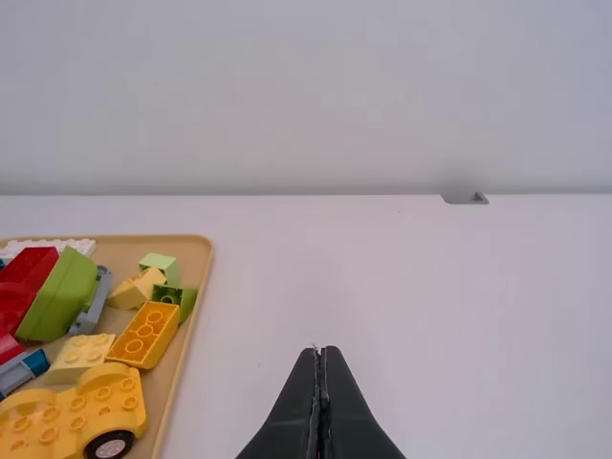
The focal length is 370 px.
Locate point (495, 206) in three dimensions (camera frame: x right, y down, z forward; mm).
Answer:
(264, -39, 541)

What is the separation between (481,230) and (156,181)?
0.48 meters

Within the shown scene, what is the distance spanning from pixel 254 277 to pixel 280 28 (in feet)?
1.03

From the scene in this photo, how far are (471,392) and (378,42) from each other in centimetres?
42.1

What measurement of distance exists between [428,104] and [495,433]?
0.42m

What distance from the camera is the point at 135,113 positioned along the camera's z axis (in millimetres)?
521

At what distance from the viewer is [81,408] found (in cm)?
25.2

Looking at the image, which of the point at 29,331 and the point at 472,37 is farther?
the point at 472,37

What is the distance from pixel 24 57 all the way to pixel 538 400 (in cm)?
68.0

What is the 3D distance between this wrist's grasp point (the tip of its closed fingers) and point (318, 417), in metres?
0.02

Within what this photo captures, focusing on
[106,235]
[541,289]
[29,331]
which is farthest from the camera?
[106,235]

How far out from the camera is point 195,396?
0.939 ft

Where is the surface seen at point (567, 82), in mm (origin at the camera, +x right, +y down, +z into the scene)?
(355, -211, 518)

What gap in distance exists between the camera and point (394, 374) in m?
0.30

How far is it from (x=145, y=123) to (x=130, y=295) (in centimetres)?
29.0

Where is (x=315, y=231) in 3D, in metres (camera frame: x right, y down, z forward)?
(0.001, -0.002, 0.479)

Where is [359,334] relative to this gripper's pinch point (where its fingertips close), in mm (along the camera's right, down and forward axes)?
(40, 57, 245)

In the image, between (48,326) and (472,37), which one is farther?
(472,37)

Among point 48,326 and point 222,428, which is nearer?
point 222,428

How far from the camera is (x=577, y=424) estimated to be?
10.71 inches

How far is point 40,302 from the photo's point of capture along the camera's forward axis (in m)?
0.30

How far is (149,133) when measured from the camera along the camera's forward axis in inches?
21.14

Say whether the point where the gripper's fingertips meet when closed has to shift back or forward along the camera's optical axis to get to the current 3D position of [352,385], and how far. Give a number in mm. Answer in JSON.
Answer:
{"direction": "back", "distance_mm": 23}

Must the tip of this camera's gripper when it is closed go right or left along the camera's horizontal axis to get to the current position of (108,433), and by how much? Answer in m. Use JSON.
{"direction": "left", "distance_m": 0.131}

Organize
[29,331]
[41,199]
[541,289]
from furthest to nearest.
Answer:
[41,199] → [541,289] → [29,331]

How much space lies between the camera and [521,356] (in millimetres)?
321

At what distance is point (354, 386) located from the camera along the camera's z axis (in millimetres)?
70
